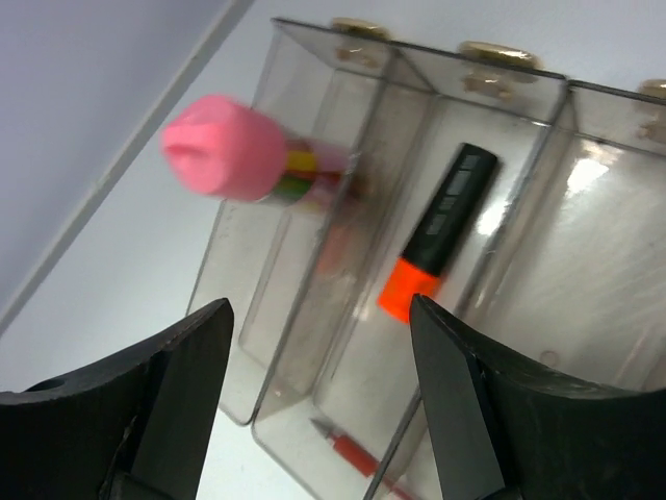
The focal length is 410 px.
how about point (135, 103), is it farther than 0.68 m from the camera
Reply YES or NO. NO
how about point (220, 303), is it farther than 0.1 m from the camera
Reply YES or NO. YES
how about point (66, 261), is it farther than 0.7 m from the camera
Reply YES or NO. NO
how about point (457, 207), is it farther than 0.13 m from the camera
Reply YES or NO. YES
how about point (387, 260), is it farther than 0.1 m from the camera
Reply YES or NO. YES
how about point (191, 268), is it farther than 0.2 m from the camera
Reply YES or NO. YES
